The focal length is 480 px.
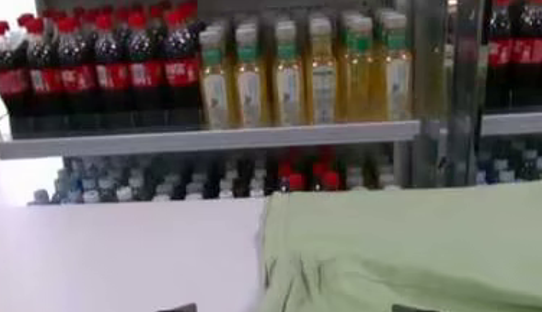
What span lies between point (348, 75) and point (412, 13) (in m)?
0.17

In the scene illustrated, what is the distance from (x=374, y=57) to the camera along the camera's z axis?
0.97 m

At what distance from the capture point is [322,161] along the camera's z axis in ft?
3.67

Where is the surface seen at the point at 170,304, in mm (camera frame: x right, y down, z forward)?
(-68, 100, 312)

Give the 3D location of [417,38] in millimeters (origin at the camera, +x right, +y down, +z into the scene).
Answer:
(285, -227, 942)

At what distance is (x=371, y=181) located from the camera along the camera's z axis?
3.656 ft

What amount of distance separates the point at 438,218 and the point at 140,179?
33.23 inches

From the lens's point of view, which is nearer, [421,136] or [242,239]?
[242,239]

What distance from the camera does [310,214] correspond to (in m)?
0.42

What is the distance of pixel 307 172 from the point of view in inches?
42.99

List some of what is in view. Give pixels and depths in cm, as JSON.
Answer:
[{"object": "shirt", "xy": [498, 272], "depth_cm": 32.7}]

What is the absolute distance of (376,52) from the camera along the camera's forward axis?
3.178ft

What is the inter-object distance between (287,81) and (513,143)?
2.026 ft

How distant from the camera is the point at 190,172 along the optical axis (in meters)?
1.21

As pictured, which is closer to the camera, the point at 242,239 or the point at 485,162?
the point at 242,239

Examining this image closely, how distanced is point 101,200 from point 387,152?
27.18 inches

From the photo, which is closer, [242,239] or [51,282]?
[51,282]

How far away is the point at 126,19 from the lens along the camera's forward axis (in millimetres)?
985
